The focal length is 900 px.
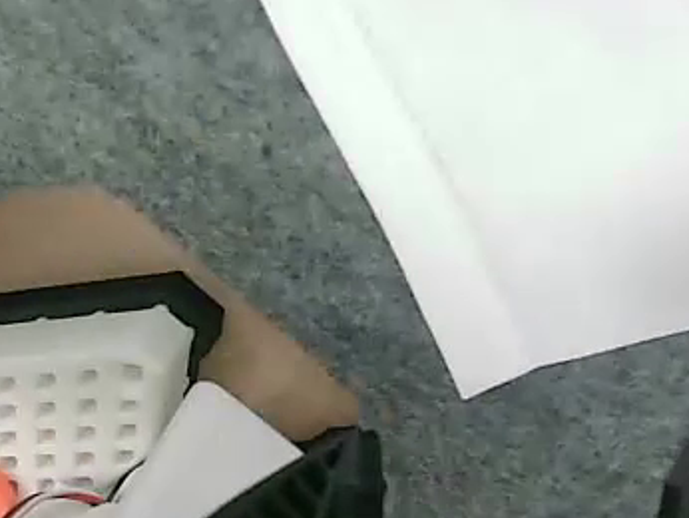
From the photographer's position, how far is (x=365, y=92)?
16.2cm

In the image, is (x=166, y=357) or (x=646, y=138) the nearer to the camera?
(x=646, y=138)

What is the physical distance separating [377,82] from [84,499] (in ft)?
0.382

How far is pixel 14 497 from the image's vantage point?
213 millimetres

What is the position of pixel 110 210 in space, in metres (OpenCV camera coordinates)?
(-0.048, -0.010, 0.191)

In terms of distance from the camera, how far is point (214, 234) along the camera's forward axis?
18.8cm

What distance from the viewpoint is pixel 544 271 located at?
0.567 feet

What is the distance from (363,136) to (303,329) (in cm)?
4.9

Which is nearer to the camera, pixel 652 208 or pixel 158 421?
pixel 652 208

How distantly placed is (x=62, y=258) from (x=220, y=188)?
43 millimetres

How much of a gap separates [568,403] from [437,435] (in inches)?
1.25

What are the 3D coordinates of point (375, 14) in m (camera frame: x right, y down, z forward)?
(0.005, -0.041, 0.155)

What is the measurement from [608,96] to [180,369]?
0.352 feet

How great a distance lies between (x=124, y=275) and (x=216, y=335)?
0.023 meters

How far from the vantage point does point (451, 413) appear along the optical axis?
0.199 meters

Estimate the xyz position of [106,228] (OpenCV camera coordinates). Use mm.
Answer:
(-49, -6, 194)

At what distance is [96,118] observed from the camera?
18.0 cm

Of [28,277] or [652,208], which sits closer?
[652,208]

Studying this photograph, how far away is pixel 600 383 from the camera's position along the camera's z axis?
7.27 inches

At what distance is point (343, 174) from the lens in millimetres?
173

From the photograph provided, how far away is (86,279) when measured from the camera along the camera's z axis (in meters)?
0.204
